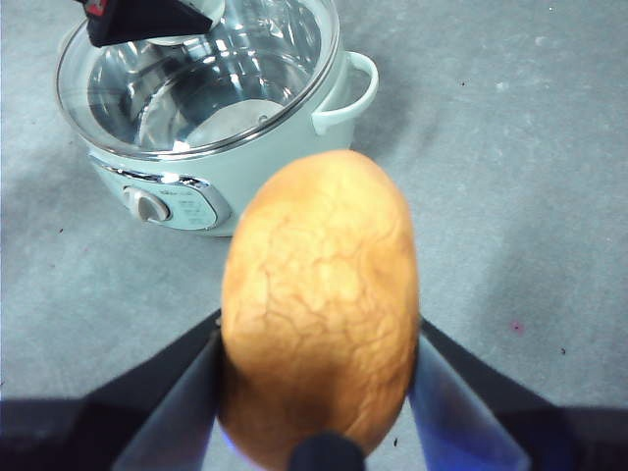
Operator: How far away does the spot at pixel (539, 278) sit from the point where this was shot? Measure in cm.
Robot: 37.4
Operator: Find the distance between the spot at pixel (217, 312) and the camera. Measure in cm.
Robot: 12.4
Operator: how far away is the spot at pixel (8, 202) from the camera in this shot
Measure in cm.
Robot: 49.5
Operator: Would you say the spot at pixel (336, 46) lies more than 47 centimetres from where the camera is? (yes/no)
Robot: No.
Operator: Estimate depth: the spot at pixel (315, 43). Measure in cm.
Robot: 38.3
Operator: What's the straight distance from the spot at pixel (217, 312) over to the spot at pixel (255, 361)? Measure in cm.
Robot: 3.3
